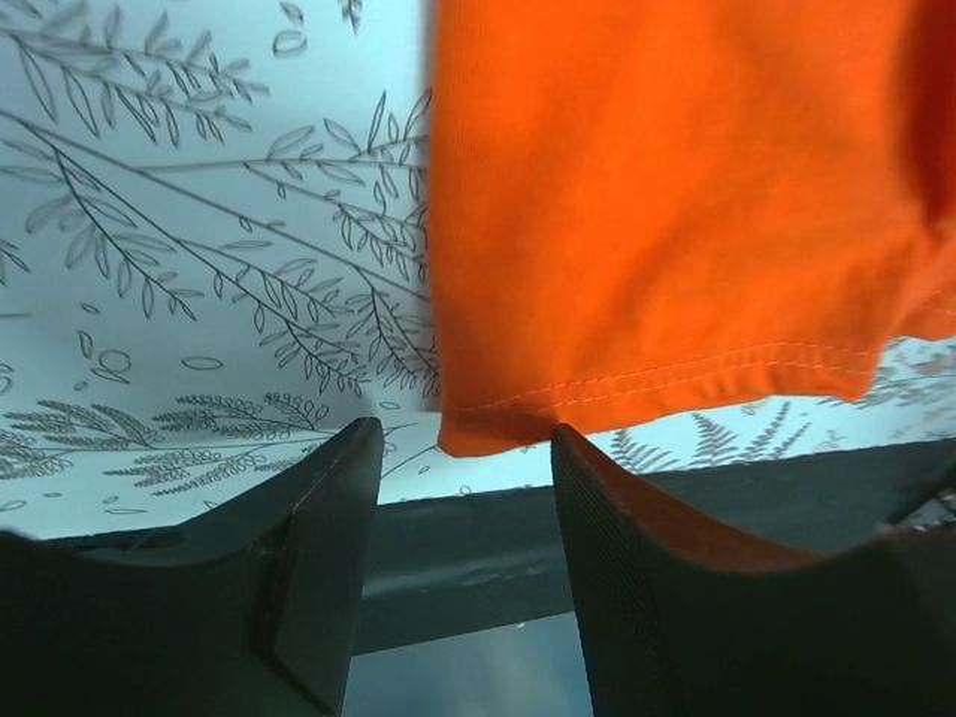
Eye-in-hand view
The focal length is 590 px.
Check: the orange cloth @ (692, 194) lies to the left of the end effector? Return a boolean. false
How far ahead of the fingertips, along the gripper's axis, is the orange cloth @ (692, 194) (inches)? around 1.0 in
